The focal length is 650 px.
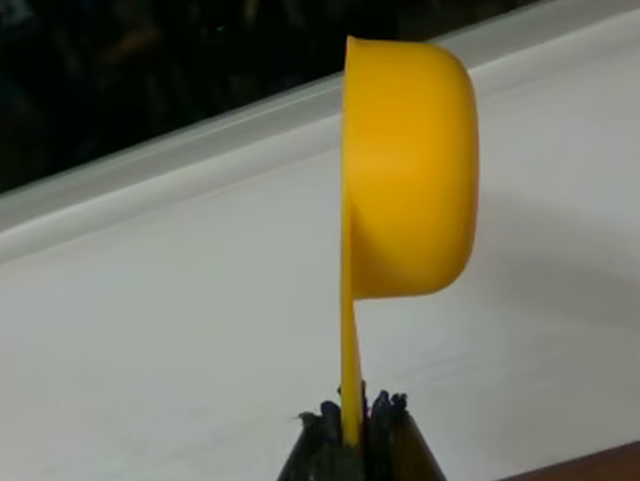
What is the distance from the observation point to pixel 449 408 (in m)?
0.515

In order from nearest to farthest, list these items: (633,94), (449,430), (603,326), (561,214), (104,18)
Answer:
(633,94) < (561,214) < (603,326) < (449,430) < (104,18)

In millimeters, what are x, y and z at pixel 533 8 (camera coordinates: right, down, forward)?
(137, -147, 405)

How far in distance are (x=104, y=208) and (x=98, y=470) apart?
9.40 inches

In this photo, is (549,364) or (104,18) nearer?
(549,364)

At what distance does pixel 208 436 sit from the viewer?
51.8cm

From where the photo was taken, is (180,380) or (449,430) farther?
(449,430)

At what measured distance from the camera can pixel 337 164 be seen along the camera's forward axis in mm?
406

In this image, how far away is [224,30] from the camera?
1.472 m

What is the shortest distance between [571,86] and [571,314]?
17.5 centimetres

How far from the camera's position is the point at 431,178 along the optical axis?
10.7cm

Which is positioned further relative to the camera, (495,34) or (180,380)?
(180,380)

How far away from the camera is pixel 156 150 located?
0.443 metres

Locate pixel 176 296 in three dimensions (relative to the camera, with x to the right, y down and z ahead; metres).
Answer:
(-0.098, 0.038, 0.450)

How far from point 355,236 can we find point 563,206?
1.157ft

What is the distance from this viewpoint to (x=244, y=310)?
0.458 m

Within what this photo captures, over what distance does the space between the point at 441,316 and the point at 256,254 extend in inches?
5.58

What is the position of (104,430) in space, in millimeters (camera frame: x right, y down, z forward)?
(-166, 147, 510)

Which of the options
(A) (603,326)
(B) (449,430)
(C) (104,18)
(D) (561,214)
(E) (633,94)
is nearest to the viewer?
(E) (633,94)

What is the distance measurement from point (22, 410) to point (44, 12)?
118.3 cm

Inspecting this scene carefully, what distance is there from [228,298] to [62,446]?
0.195 metres

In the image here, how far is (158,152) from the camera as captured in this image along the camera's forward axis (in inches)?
17.30

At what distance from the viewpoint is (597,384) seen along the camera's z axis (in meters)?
0.510
